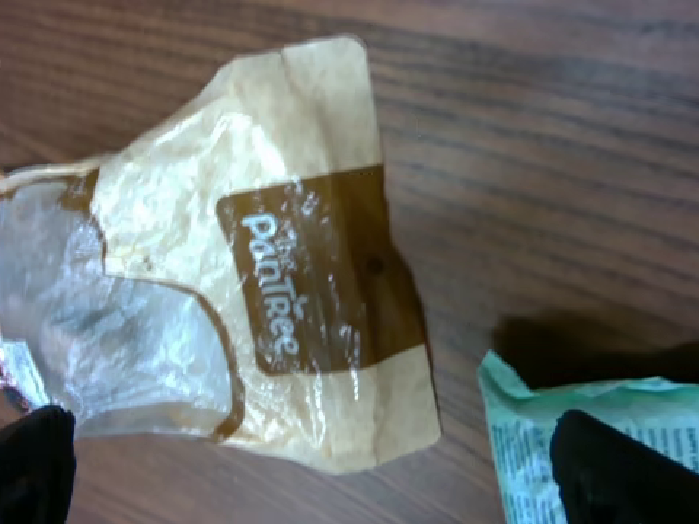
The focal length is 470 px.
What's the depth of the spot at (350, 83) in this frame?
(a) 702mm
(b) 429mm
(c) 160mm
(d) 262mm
c
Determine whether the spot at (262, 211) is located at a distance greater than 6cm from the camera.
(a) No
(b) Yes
b
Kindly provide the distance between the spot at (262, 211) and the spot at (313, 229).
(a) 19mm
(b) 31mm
a
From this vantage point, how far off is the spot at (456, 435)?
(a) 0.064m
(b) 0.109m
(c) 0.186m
c
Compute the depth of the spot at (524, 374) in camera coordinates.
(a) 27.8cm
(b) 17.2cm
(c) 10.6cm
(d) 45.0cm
b
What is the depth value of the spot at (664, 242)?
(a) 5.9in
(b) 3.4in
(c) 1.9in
a
